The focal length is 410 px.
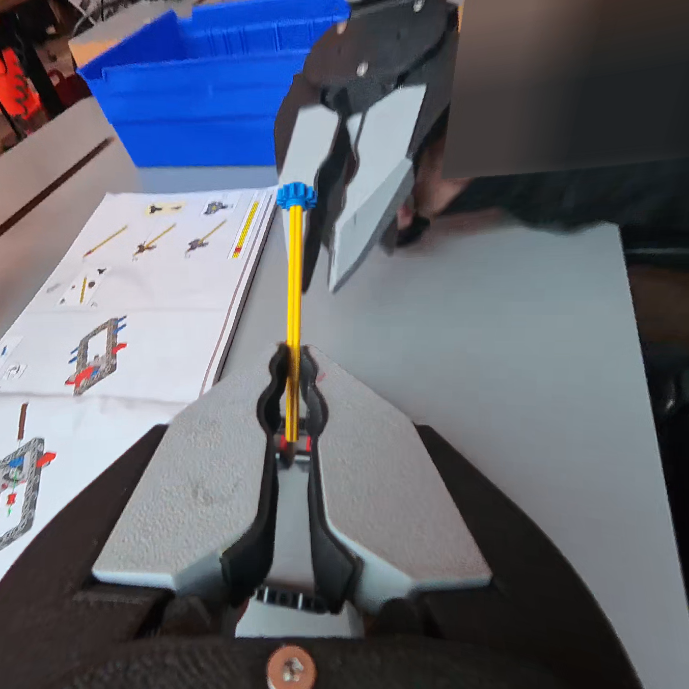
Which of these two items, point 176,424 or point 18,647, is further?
point 176,424

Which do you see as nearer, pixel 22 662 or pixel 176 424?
pixel 22 662

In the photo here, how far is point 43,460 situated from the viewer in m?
0.220

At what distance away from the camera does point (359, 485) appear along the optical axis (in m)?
0.079

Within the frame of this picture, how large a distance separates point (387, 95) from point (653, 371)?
0.229 metres

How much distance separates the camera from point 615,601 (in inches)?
6.91

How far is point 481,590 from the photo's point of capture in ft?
0.205

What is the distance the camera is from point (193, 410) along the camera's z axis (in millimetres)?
95

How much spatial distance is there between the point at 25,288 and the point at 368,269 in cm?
31.2

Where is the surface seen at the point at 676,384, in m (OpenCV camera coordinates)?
(0.184, 0.025, 0.257)

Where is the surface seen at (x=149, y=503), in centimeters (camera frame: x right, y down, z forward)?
(-3.7, 3.0, 7.0)

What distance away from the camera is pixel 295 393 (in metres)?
0.138

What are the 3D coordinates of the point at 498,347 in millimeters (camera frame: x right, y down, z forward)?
(93, 4, 272)

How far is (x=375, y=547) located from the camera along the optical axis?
6.7 cm

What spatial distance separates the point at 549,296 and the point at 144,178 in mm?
442

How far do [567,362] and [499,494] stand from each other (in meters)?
0.208

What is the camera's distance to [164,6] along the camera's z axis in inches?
28.32

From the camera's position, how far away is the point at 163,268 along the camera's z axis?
1.138ft

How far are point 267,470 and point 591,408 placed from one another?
21.8 cm

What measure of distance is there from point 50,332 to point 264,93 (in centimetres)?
29.3
